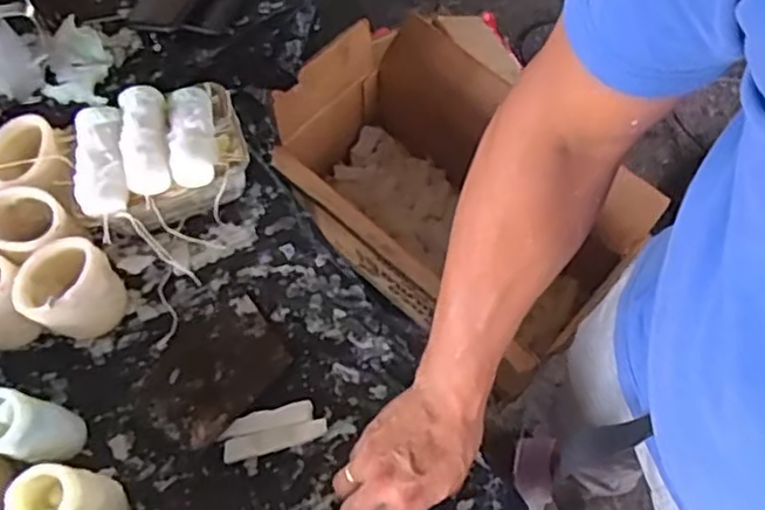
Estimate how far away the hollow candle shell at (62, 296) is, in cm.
66.8
